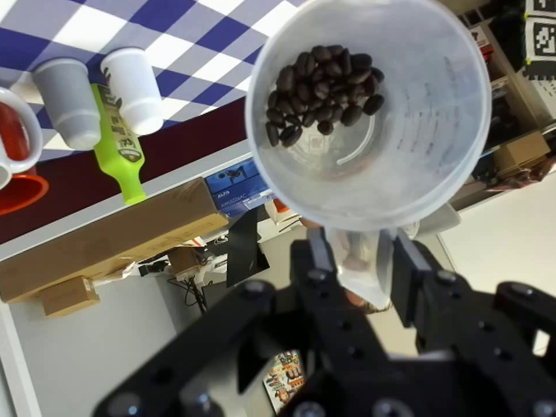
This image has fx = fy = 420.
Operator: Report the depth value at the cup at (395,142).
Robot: 0.180 m
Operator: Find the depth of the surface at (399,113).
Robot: 0.178 m
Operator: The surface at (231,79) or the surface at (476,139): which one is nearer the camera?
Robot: the surface at (476,139)
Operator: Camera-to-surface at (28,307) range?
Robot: 1.054 m
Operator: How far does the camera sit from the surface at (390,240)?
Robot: 0.156 m
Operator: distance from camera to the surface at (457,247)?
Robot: 2.880 m
